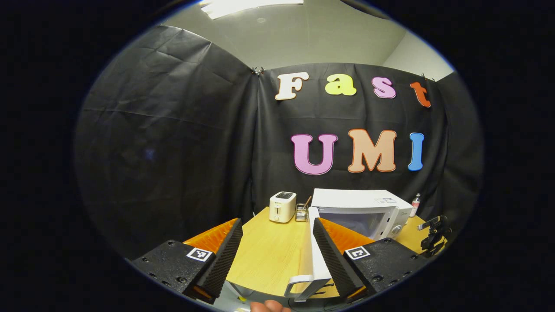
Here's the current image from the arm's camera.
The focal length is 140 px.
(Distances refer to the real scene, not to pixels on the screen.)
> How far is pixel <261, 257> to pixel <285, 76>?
55.7 inches
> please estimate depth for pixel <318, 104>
36.3 inches
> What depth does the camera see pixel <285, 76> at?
41.0 inches
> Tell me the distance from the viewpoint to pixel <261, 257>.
15.3 inches
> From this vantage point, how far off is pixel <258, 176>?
41.9 inches
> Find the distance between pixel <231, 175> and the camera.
35.4 inches
